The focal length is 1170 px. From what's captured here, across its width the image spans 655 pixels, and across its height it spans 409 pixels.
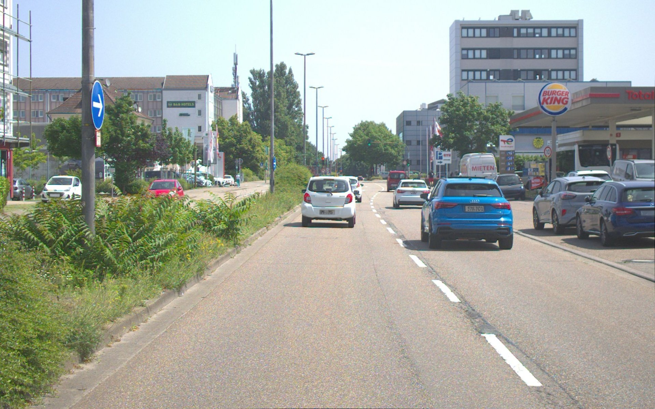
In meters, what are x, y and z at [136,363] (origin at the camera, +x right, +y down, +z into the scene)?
(-1.59, 1.36, 9.82)

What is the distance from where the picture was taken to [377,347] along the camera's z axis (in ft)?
36.1

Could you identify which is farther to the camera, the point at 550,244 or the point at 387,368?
the point at 550,244

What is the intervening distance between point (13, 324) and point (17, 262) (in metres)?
0.69

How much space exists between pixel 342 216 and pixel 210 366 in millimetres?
24640

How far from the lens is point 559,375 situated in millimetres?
9515

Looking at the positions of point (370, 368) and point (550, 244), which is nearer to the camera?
point (370, 368)

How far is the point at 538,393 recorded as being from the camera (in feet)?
28.7

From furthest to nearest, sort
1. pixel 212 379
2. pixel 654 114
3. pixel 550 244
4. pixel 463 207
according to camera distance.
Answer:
pixel 654 114 > pixel 550 244 > pixel 463 207 > pixel 212 379

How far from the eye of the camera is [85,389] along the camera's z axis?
855 cm

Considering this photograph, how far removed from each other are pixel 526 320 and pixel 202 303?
398 cm

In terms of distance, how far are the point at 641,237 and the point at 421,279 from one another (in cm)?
907

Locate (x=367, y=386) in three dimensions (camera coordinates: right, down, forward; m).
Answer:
(0.32, 1.41, 8.93)

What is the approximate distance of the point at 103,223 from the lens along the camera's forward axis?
1413 cm

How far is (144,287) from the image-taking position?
41.5 ft

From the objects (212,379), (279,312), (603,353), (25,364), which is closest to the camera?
(25,364)

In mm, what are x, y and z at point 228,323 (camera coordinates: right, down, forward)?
(-1043, 1311, 12514)

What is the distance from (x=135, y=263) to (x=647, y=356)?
620 cm

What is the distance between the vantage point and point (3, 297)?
6787mm

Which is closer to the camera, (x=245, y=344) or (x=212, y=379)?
(x=212, y=379)

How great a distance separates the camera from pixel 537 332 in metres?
12.2

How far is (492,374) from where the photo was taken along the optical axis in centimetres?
939

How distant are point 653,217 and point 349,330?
49.2 feet
